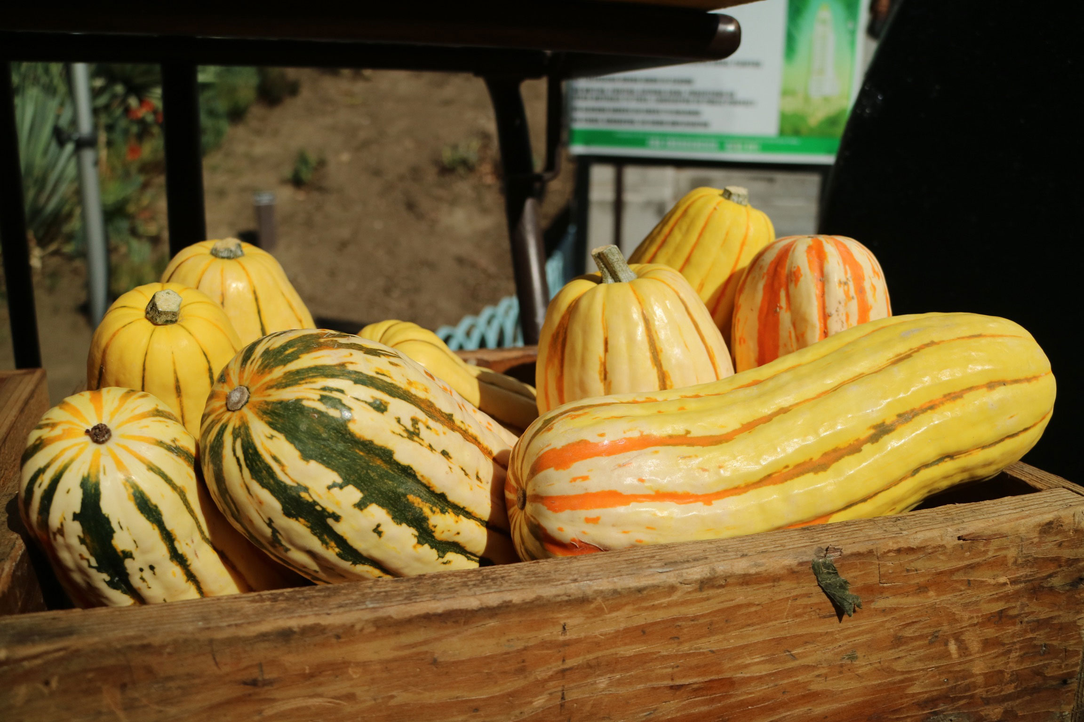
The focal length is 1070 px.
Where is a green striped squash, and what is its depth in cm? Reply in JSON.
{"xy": [354, 460], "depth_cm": 40.9}
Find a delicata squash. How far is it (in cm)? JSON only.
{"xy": [787, 438], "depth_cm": 43.6}
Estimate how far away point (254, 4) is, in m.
0.51
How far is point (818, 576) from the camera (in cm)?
39.5
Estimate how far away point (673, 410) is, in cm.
44.3
